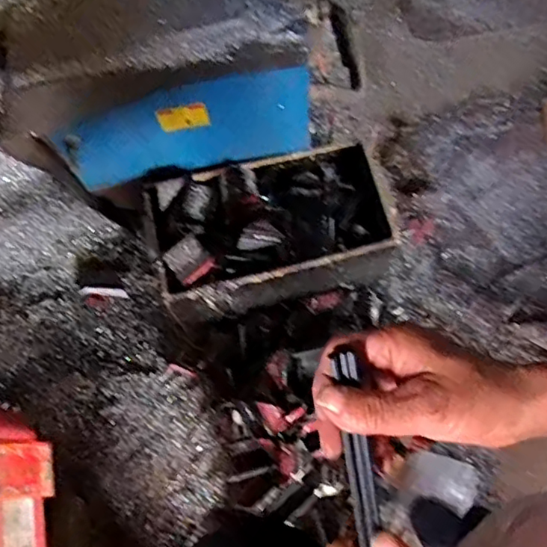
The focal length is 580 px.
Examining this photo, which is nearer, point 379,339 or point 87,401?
point 379,339

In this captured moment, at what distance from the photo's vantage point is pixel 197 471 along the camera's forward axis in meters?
1.39

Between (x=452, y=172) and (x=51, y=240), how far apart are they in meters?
1.14

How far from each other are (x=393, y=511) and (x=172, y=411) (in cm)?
58.0

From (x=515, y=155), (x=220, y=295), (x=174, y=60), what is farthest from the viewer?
(x=515, y=155)

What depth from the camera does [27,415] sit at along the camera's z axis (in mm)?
1444

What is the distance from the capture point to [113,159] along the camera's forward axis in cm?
127.5

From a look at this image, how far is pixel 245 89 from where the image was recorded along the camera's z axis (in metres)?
1.14

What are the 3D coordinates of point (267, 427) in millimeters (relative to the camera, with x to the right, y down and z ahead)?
(-15, 358, 1340)

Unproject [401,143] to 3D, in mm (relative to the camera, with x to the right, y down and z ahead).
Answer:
(365, -372, 1640)

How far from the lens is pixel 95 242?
5.197 ft

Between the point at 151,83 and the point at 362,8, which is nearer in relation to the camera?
the point at 151,83

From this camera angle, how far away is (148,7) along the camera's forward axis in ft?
3.49

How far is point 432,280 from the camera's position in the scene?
60.49 inches

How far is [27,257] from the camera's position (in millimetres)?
1568

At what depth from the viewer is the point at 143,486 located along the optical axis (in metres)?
1.39

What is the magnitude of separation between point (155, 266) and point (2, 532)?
0.58 metres

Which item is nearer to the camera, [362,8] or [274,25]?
[274,25]

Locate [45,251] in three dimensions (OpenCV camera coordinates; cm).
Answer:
(-62.5, -6.0, 157.4)

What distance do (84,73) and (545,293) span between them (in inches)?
48.54

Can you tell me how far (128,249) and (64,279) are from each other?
187 mm

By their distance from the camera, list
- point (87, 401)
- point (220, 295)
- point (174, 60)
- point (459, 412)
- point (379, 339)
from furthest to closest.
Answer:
point (87, 401)
point (220, 295)
point (174, 60)
point (379, 339)
point (459, 412)

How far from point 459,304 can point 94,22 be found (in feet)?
3.52
